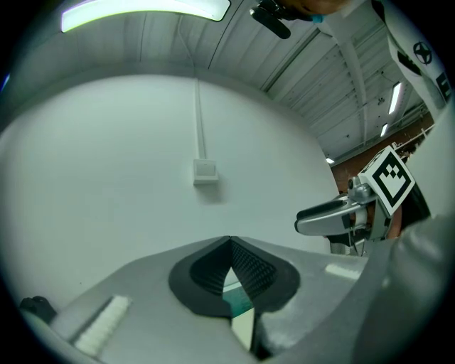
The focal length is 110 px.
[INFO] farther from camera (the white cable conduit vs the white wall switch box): The white cable conduit
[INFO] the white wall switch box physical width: 8.1 cm
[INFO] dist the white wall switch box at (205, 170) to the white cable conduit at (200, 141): 16.6 cm
